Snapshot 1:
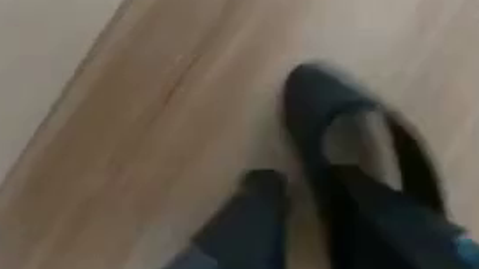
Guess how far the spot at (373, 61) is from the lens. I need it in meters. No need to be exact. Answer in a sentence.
The camera sees the spot at (373, 61) at a depth of 0.11 m.
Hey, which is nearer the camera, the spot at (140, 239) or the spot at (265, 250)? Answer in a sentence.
In the comparison between the spot at (140, 239) and the spot at (265, 250), the closer to the camera is the spot at (265, 250).
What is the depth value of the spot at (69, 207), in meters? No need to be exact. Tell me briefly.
The depth of the spot at (69, 207) is 0.10 m.
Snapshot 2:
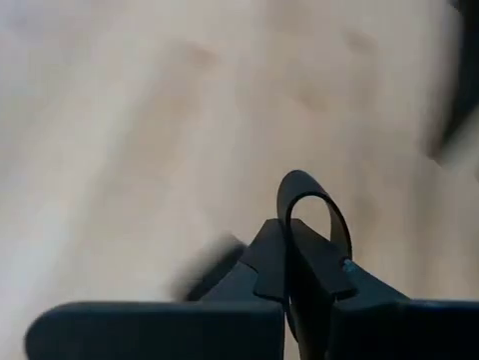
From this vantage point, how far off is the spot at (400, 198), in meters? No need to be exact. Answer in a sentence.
The spot at (400, 198) has a depth from the camera of 0.25 m.
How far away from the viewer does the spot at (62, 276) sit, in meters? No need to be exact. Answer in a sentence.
Judging by eye, the spot at (62, 276) is 0.20 m from the camera.
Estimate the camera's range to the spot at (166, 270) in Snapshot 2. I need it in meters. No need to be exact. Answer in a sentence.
The photo places the spot at (166, 270) in Snapshot 2 at a depth of 0.21 m.
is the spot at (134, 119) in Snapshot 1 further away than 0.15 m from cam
No.
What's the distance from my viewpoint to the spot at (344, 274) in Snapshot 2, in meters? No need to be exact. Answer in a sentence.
The camera is separated from the spot at (344, 274) in Snapshot 2 by 0.07 m.
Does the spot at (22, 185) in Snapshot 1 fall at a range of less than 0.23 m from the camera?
Yes.
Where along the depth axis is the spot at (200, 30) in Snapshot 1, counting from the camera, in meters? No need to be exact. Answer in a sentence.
The distance between the lens and the spot at (200, 30) in Snapshot 1 is 0.09 m.
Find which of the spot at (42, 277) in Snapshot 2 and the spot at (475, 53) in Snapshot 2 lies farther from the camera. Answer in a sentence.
Of the pair the spot at (42, 277) in Snapshot 2 and the spot at (475, 53) in Snapshot 2, the one farther out is the spot at (42, 277) in Snapshot 2.
